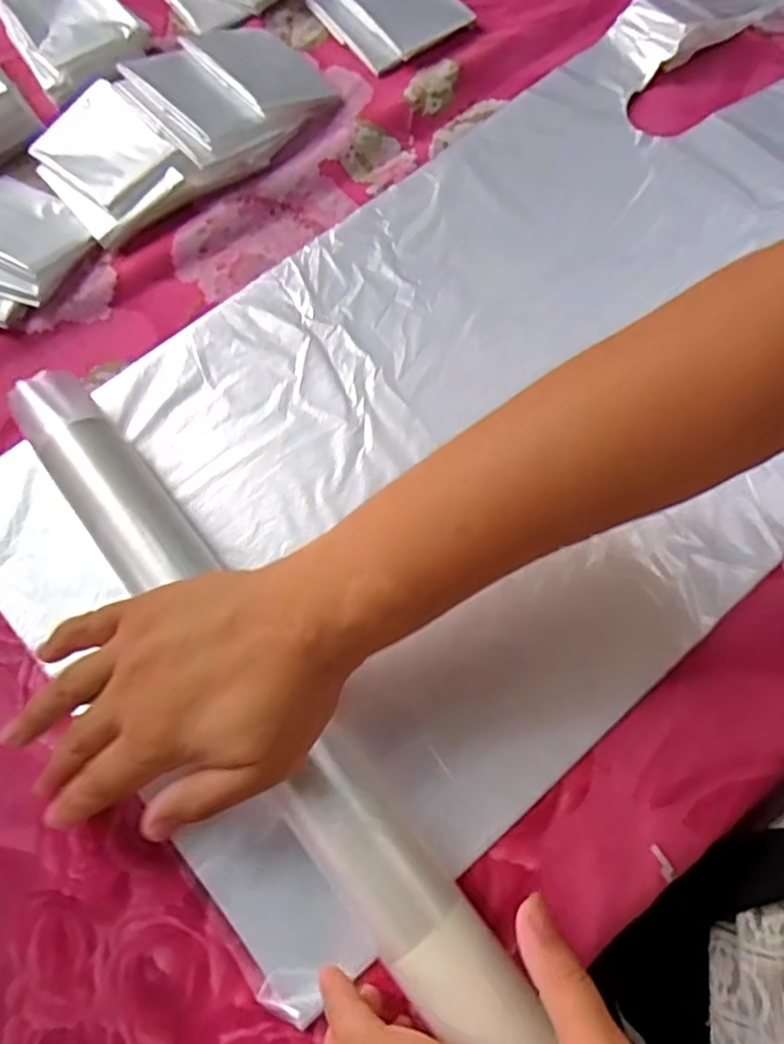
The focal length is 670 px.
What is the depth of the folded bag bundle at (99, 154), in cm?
39.7
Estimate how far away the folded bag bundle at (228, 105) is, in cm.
41.2
